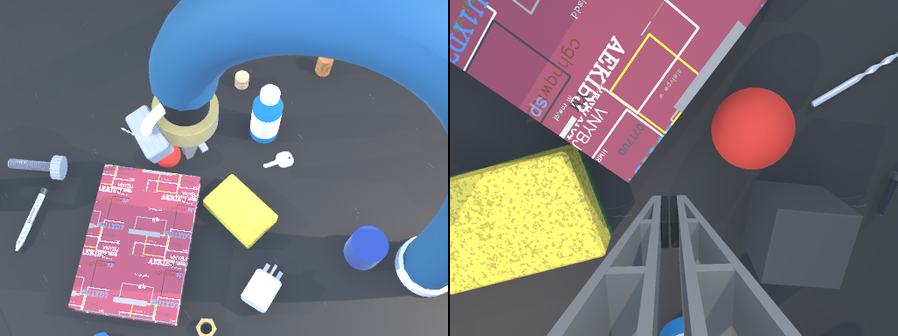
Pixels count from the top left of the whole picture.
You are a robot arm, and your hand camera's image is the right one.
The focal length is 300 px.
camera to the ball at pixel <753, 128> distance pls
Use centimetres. 14 cm
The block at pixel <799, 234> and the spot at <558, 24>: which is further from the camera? The block at pixel <799, 234>
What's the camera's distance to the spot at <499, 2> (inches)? 5 in
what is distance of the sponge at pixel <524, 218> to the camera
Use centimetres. 17 cm
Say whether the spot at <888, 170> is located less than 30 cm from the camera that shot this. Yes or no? Yes
